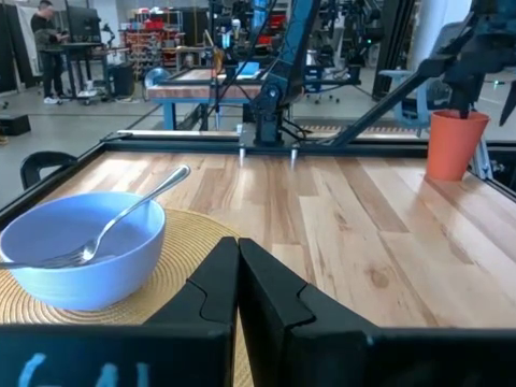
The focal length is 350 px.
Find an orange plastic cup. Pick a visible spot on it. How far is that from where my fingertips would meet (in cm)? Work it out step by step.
Where the fingertips would meet: pixel (242, 258), depth ≈ 11.0 cm
Orange plastic cup: pixel (455, 132), depth ≈ 59.9 cm
Forward = object depth - fingertip depth = 59.9 - 11.0 = 48.9 cm
Right of the fingertips ≈ 41.6 cm
Down from the fingertips ≈ -13.2 cm
Straight-line distance = √(forward² + right² + down²) = √(48.9² + 41.6² + (-13.2)²) = 65.5 cm
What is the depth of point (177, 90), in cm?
179.3
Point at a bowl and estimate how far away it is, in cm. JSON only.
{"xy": [65, 221], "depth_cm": 40.1}
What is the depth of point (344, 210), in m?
0.541
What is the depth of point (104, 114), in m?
5.241
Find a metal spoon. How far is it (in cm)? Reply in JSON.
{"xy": [76, 258], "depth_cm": 37.0}
